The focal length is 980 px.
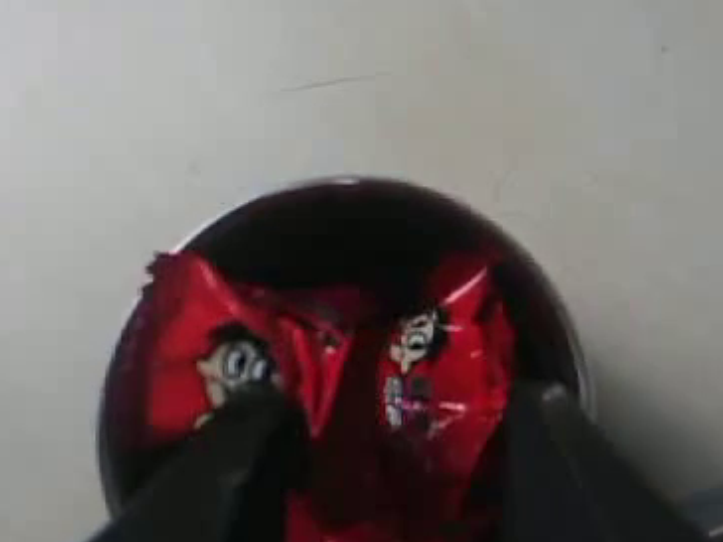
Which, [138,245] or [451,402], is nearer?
[451,402]

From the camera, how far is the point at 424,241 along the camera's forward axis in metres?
0.149

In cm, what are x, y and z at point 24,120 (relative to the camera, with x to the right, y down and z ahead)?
(-7.9, -3.5, 23.1)

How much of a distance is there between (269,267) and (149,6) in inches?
4.29

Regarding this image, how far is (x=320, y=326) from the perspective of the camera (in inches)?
5.58

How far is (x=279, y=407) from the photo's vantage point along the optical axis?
10.9cm

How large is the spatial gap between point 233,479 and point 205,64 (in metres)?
0.153

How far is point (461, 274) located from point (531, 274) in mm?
13

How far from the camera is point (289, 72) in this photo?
0.226 metres

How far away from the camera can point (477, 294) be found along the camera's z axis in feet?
0.466

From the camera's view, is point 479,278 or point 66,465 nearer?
point 479,278

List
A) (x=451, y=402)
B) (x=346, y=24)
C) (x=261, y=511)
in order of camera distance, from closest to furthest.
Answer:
(x=261, y=511) → (x=451, y=402) → (x=346, y=24)

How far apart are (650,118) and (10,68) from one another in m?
0.150

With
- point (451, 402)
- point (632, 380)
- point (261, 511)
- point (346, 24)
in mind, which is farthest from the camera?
point (346, 24)

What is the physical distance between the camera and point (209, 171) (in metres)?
0.224

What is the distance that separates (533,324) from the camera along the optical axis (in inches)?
5.44

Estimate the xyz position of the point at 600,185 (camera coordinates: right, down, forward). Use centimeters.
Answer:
(5.3, -1.9, 21.3)

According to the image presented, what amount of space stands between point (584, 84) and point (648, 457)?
3.23 inches

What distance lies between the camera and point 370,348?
144mm

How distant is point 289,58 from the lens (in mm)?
227

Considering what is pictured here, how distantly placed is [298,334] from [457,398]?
2.4 centimetres

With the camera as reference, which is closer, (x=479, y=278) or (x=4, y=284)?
(x=479, y=278)

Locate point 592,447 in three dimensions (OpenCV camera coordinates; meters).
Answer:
(0.023, 0.018, 0.100)
